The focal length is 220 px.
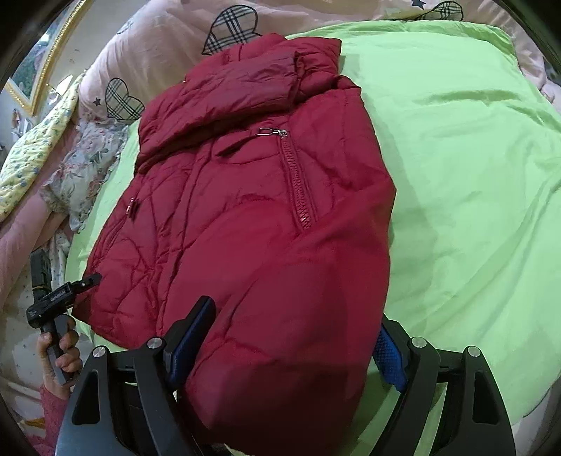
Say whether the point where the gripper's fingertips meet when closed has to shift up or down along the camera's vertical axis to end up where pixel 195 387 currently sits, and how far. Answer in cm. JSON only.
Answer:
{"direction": "down", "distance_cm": 1.9}

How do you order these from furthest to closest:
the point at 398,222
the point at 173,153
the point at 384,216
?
the point at 173,153 > the point at 398,222 > the point at 384,216

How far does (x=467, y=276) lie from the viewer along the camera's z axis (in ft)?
0.34

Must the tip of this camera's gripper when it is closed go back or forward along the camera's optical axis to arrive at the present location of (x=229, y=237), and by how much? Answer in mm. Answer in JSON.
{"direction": "forward", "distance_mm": 41}

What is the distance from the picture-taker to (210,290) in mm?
151

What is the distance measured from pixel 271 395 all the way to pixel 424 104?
29.8 centimetres

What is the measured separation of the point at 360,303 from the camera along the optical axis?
8.8 cm

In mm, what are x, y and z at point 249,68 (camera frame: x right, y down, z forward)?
(-53, -255, 247)

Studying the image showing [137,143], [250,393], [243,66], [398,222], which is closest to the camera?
[250,393]

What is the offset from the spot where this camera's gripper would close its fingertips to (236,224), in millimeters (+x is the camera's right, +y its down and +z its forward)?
(-40, -48, 44)

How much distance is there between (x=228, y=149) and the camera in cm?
23.7

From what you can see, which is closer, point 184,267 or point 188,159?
point 184,267

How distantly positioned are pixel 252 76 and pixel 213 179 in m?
0.17

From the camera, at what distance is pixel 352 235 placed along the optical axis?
98mm

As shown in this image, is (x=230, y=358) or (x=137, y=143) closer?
(x=230, y=358)

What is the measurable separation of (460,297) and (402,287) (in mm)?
43

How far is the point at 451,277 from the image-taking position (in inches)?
4.30

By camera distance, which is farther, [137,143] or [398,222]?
[137,143]

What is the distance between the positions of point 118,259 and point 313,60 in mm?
423

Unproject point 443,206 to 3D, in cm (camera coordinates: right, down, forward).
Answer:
(12.1, -2.4, 13.1)

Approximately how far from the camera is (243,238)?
16.3cm

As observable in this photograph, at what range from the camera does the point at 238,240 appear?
0.16 meters

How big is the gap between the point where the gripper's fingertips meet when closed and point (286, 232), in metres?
0.05

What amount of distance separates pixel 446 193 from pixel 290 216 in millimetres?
128

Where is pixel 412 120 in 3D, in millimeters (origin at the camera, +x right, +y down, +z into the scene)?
(139, -129, 179)

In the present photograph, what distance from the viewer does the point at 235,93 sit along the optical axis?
9.59 inches

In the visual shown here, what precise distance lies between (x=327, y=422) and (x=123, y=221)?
0.42m
